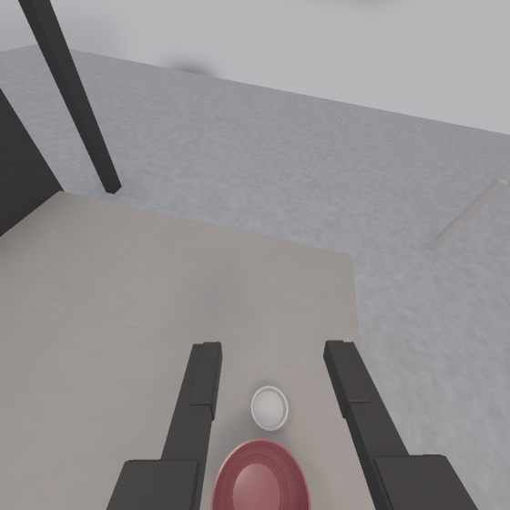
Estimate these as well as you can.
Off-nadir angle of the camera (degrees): 40
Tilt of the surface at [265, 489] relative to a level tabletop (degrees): 0
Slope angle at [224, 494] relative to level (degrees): 50
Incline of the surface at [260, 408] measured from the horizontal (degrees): 0
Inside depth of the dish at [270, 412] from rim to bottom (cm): 1.2
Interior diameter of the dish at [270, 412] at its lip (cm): 5.2
